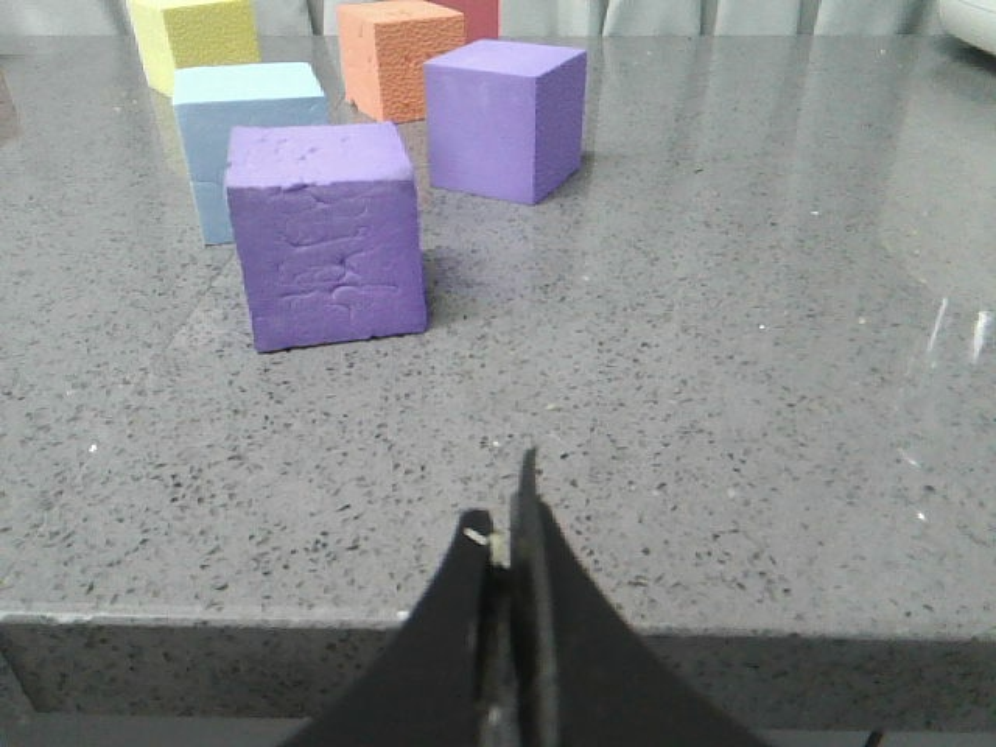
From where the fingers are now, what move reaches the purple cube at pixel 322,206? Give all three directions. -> 5.8 centimeters left, 3.0 centimeters up and 14.4 centimeters forward
